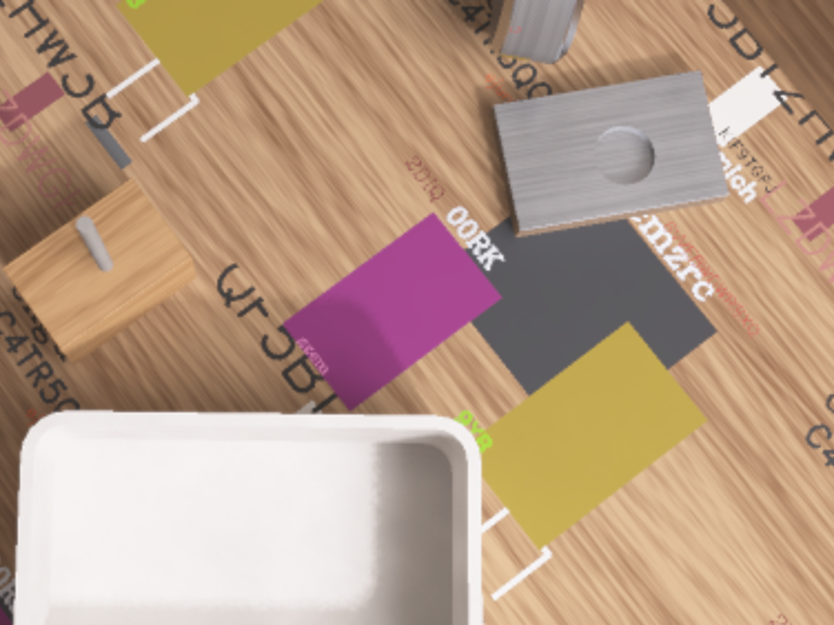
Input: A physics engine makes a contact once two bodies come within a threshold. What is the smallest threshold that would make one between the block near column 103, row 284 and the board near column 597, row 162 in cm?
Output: 16 cm
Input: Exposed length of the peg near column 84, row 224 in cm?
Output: 7 cm
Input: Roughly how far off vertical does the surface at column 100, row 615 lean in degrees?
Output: 90°
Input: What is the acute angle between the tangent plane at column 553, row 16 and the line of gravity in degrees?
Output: 35°
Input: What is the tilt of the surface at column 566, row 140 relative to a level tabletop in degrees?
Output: 0°
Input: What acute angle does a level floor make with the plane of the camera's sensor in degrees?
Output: 13°
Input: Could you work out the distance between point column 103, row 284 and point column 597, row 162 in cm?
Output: 25 cm
